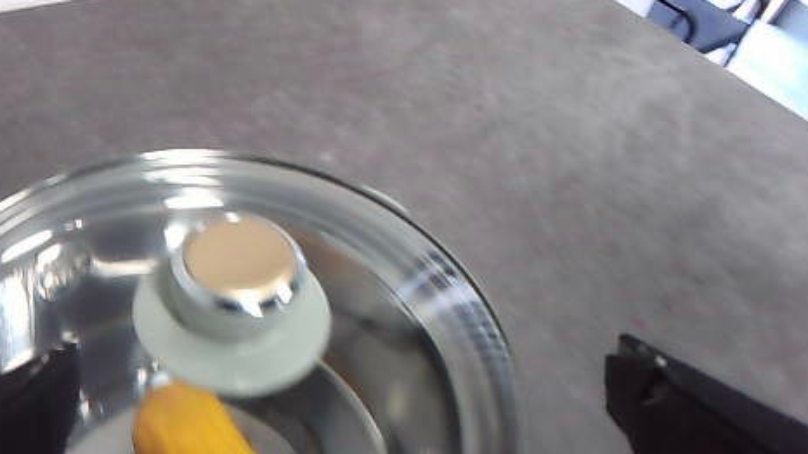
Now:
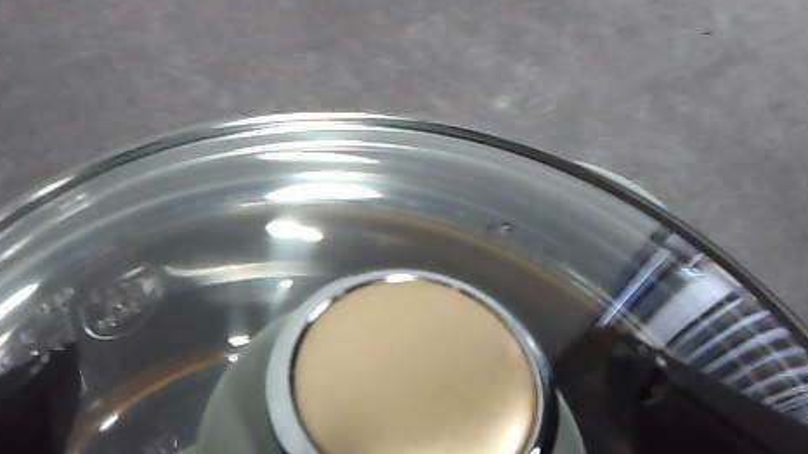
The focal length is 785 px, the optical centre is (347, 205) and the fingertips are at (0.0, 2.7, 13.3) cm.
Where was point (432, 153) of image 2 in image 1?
[262, 176]
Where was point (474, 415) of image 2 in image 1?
[266, 274]
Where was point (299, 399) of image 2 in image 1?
[189, 268]
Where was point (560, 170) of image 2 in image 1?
[346, 187]
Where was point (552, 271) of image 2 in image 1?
[331, 244]
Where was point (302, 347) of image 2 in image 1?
[190, 248]
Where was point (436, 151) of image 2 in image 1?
[264, 175]
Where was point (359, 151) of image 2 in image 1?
[215, 175]
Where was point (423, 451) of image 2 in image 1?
[243, 285]
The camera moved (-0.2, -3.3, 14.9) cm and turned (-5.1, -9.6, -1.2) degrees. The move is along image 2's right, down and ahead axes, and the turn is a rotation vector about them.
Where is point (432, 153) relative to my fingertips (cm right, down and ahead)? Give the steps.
Match in image 1: (262, 176)
Lens distortion: small
Without the rotation = (262, 176) rotated by (5.1, 9.6, 1.2) degrees = (395, 105)
Parallax in y = 105 - 153 = -48 px
Pixels from centre = 105 - 205 = -100 px
Depth = (focal length * move down - pixels from centre * move ahead) / parallax = (785 * (-3.3) - (-100) * 14.9) / (-48) = (-2590.5 - (-1490)) / (-48) = -1100.5 / (-48) = 22.9 cm
Right of the camera = (x - centre x) * depth / focal length = (432 - 347) * 22.9 / 785 = 2.5 cm
Down from the camera = (y - centre y) * depth / focal length = (153 - 205) * 22.9 / 785 = -1.5 cm
Offset = (right, down, depth) - fingertips = (2.5, -1.5, 22.9) - (0.0, 2.7, 13.3) = (2.5, -4.2, 9.6) cm
Would closing now pinch that exact spot? no
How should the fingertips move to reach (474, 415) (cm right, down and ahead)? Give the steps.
Match in image 1: (266, 274)
Lens distortion: small
Without the rotation = (266, 274) rotated by (5.1, 9.6, 1.2) degrees = (397, 203)
Parallax in y = 203 - 415 = -212 px
Pixels from centre = 203 - 205 = -2 px
Depth = (focal length * move down - pixels from centre * move ahead) / parallax = (785 * (-3.3) - (-2) * 14.9) / (-212) = (-2590.5 - (-29.8)) / (-212) = -2560.7 / (-212) = 12.1 cm
Right of the camera = (x - centre x) * depth / focal length = (474 - 347) * 12.1 / 785 = 2.0 cm
Down from the camera = (y - centre y) * depth / focal length = (415 - 205) * 12.1 / 785 = 3.2 cm
Offset = (right, down, depth) - fingertips = (2.0, 3.2, 12.1) - (0.0, 2.7, 13.3) = (2.0, 0.5, -1.2) cm
Would closing now pinch that exact spot? yes
